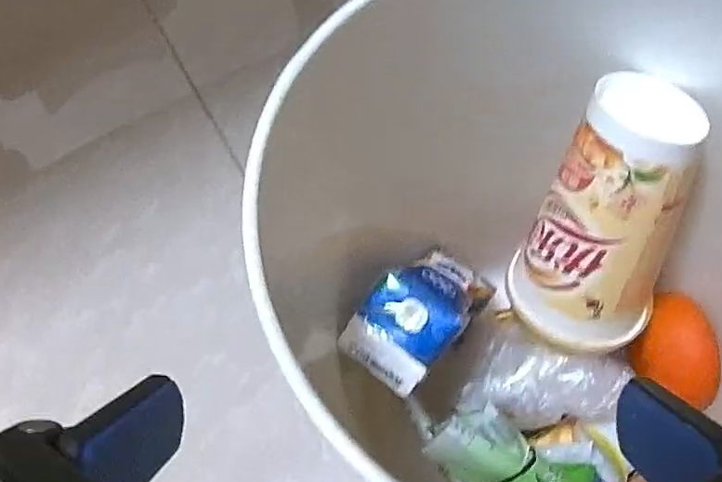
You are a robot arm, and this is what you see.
Input: If someone viewed this photo upside down, would the smooth orange fruit at (x=677, y=343) look higher than the glossy printed paper cup to them?
Output: Yes.
Input: If the robot turns its camera a little to the left, does the smooth orange fruit at (x=677, y=343) move toward the middle of the view?
Output: No.
